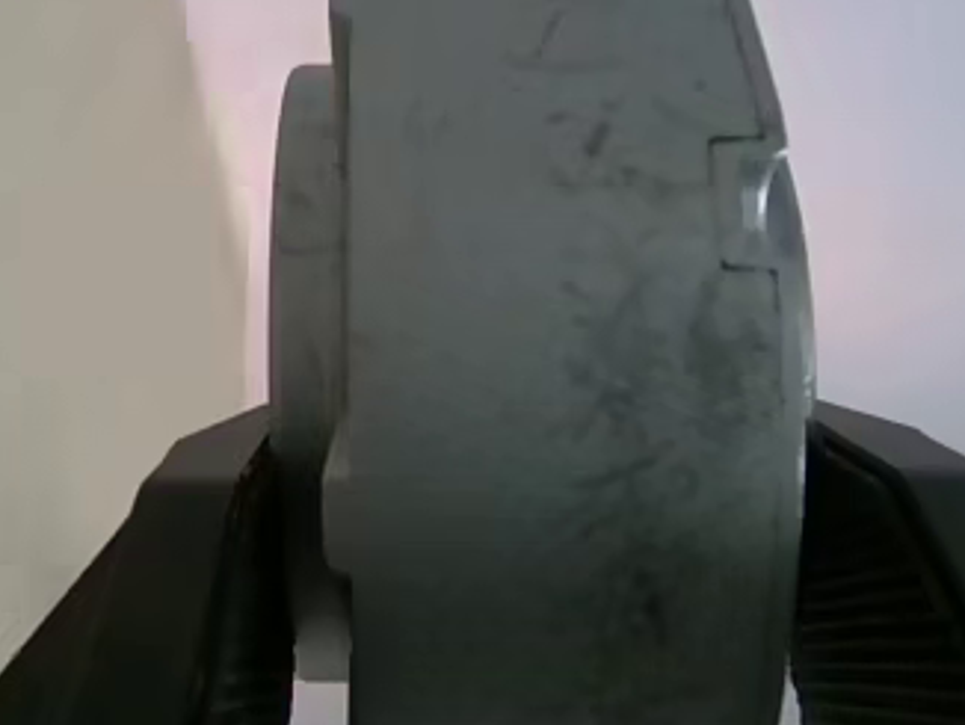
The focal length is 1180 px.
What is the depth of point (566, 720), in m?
0.082
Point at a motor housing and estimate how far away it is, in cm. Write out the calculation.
Position in the image: (549, 389)
Opposite edges: (344, 374), (812, 374)
Size in the image = 812 - 344 = 468 px
Actual size: about 3.1 cm
Depth = focal length * actual size / size in the image = 1180 * 3.1 / 468 = 7.8 cm
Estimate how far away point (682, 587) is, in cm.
7.8
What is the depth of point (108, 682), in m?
0.065
